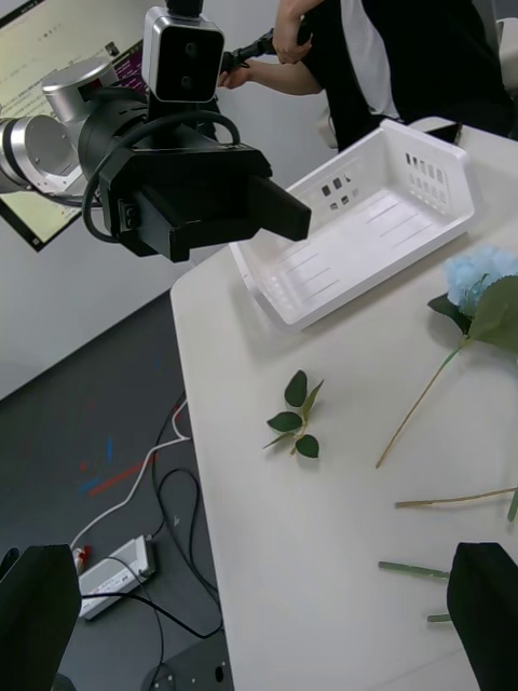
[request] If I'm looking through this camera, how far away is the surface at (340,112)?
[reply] About 130.0cm
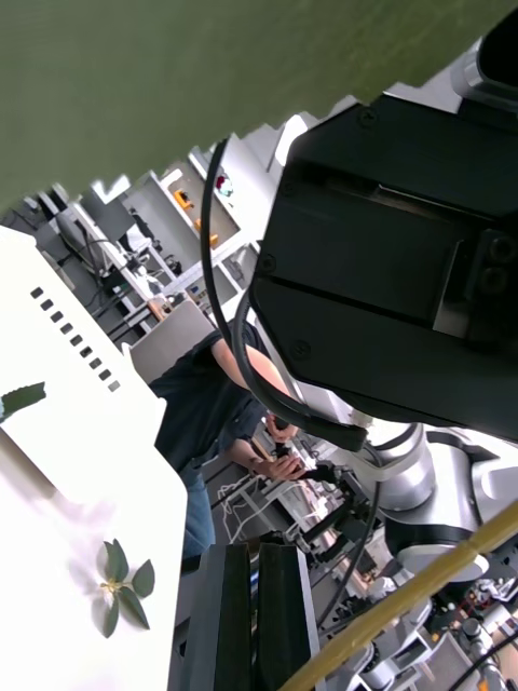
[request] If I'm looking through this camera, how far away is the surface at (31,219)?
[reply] About 413.6cm
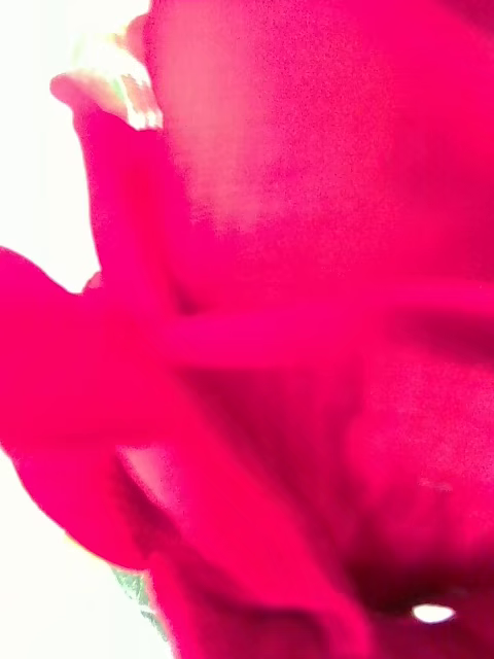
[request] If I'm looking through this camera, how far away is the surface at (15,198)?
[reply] About 30.6cm
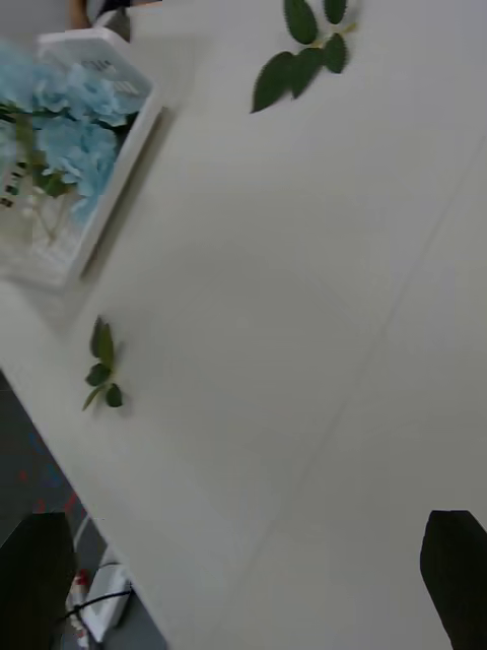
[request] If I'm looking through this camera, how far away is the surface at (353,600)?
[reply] About 29.7cm
